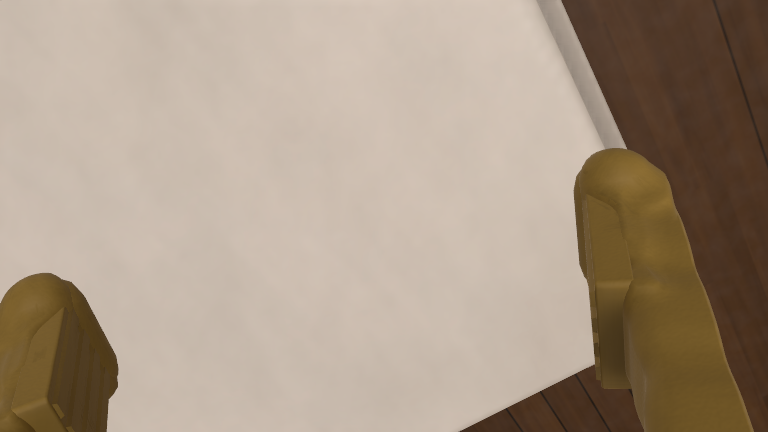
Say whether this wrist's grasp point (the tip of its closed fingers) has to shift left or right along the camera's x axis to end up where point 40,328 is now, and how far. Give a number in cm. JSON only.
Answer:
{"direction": "left", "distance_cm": 5.3}

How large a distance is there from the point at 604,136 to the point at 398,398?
0.804 ft

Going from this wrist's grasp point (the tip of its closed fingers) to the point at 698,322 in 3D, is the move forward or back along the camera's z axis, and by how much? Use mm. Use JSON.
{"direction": "back", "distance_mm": 50}

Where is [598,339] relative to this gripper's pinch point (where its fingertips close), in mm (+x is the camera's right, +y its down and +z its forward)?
(44, 8, -35)

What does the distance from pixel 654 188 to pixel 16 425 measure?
0.111 m

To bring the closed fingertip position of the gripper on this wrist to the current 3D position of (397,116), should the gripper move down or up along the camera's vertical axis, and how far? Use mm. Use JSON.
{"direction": "up", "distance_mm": 71}

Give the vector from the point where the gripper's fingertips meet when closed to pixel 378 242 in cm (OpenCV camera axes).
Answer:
(0.7, 0.7, 28.7)

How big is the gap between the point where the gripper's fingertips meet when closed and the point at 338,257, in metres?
0.291

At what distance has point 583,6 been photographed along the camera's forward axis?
1097 millimetres

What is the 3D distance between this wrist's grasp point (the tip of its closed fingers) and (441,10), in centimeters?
25.9

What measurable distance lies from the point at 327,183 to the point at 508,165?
0.115 metres

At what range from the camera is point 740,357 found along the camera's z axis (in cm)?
150.2

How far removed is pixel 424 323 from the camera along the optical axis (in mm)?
456

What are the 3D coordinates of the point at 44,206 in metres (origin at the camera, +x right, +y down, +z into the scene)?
(-0.207, -0.006, 0.390)

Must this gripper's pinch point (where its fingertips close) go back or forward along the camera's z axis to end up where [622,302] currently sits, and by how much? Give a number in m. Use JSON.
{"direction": "back", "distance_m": 0.040}

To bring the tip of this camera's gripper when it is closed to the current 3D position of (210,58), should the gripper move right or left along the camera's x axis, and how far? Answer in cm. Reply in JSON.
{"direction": "left", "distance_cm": 8.7}

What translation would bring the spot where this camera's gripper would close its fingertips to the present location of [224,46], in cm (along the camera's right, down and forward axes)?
(-7.8, -10.5, 22.1)

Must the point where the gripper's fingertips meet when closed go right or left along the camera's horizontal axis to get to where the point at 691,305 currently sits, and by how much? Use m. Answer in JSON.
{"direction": "right", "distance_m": 0.053}

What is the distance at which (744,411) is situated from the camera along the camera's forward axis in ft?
0.234

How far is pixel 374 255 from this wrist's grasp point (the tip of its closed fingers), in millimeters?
292
